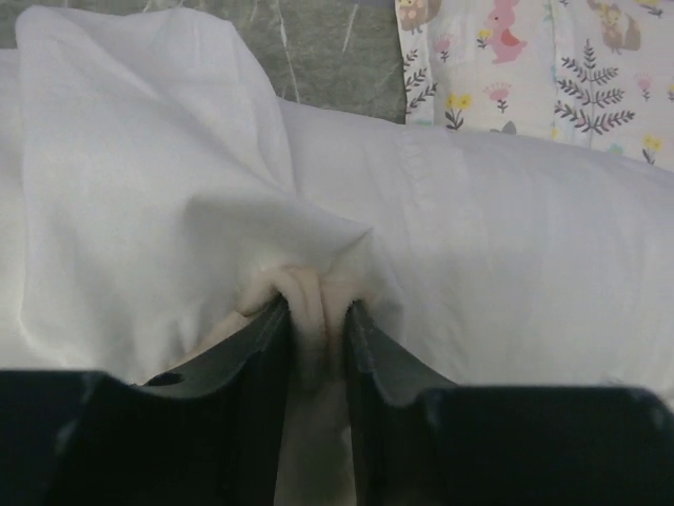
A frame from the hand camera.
[INFO] true distance the point at (540, 15) to the pillowcase at pixel (312, 290): 42.6 centimeters.
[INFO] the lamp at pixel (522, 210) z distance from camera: Not in view.
